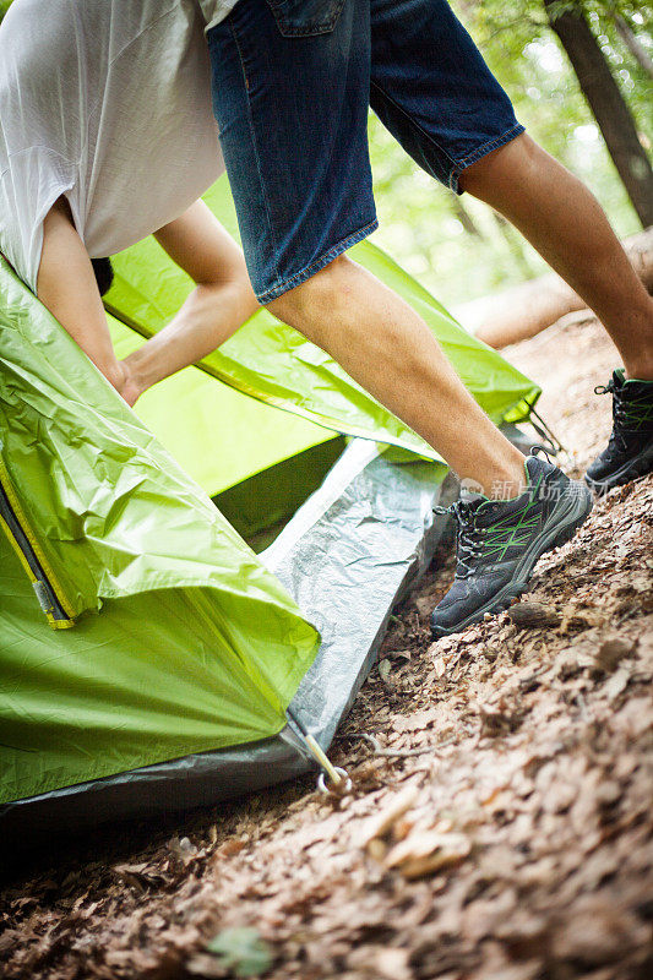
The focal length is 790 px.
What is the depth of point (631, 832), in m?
0.587
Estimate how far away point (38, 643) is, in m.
0.978
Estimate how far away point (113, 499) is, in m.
0.897
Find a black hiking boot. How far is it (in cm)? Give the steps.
Pixel: (507, 543)
Endpoints: (434, 636), (564, 474)
Size in the image = √((564 − 434)² + (636 − 474)²) = 208 px
Actual size ≈ 27.0 cm
Distance = focal length × actual size / size in the image = 790 × 27.0 / 208 = 102.5 cm
